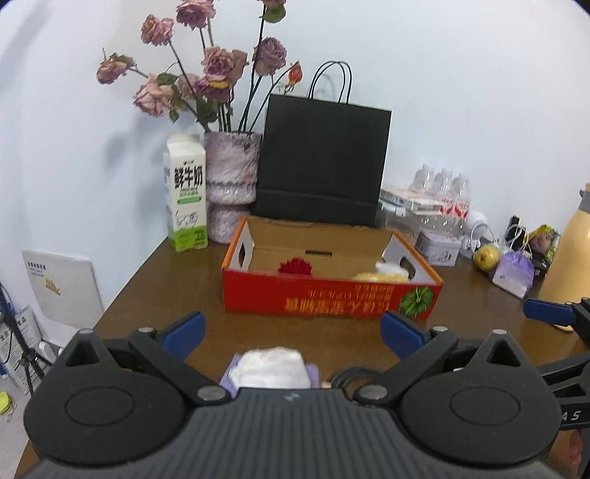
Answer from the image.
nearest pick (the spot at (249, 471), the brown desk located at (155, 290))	The spot at (249, 471).
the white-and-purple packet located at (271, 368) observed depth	26.1 centimeters.
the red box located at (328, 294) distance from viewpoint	37.2 centimeters.
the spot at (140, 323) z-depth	33.2 centimeters.
